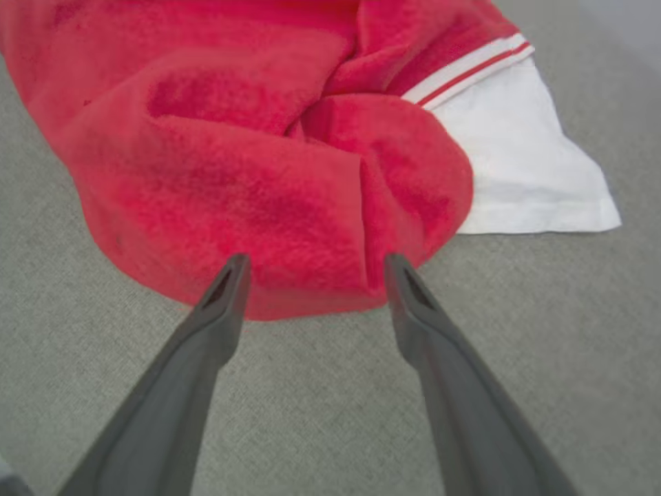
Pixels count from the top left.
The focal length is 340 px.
Compare the depth of pixel <124, 196> and pixel <368, 98>. Which is farther?
A) pixel <124, 196>
B) pixel <368, 98>
Answer: B
Compare the depth of pixel <656, 291> and pixel <215, 219>. Which is farther?
A) pixel <215, 219>
B) pixel <656, 291>
Answer: B
Compare the depth of pixel <653, 68> and pixel <617, 244>. Which is farther?
A) pixel <653, 68>
B) pixel <617, 244>
Answer: A
